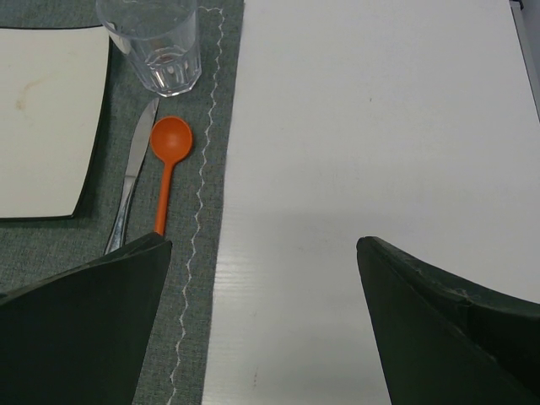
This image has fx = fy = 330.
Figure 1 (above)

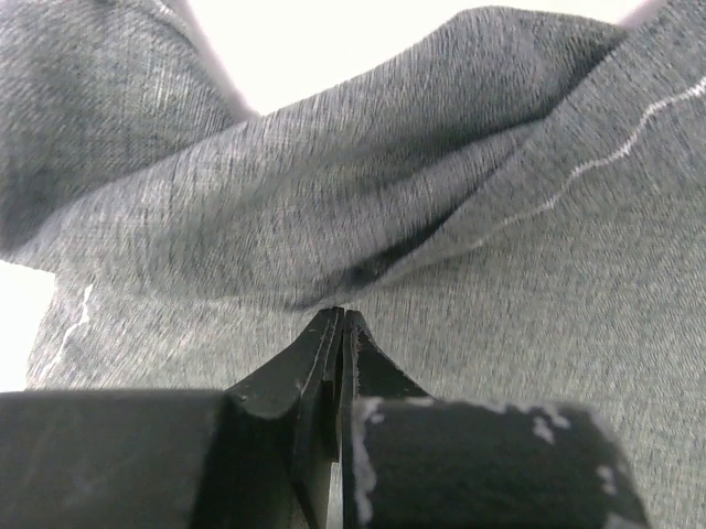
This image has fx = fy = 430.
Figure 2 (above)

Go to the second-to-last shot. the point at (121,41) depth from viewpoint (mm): 275
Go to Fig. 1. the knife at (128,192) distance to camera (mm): 311
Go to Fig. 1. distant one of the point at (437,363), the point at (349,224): point at (349,224)
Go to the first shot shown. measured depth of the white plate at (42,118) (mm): 325
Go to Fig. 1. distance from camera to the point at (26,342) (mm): 61
